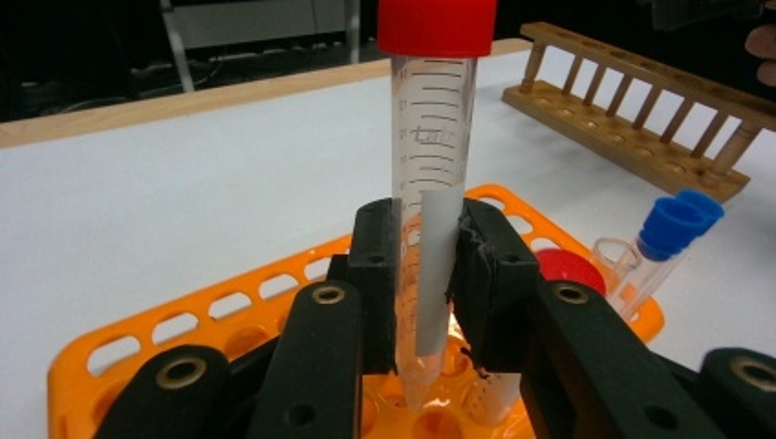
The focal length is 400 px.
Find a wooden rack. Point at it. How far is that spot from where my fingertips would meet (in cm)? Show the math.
Where the fingertips would meet: at (421, 246), depth ≈ 11.4 cm
Wooden rack: at (672, 165), depth ≈ 36.3 cm
Ahead = object depth - fingertip depth = 36.3 - 11.4 = 24.9 cm
Right of the fingertips ≈ 25.2 cm
Down from the fingertips ≈ -5.8 cm
Distance = sqrt(ahead^2 + right^2 + down^2) = sqrt(24.9^2 + 25.2^2 + (-5.8)^2) = 35.9 cm
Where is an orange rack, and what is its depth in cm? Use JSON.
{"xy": [222, 321], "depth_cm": 16.9}
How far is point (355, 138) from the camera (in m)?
0.38
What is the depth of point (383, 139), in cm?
38.6
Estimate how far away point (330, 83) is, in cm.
52.5
